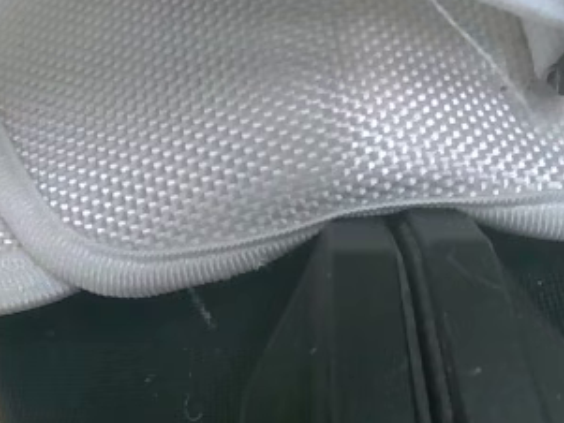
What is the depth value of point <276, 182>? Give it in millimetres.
89 millimetres.
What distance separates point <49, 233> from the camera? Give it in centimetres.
9.4 centimetres.
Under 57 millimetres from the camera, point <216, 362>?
No.
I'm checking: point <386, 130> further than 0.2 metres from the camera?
No.
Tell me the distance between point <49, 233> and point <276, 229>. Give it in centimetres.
2.9 centimetres.
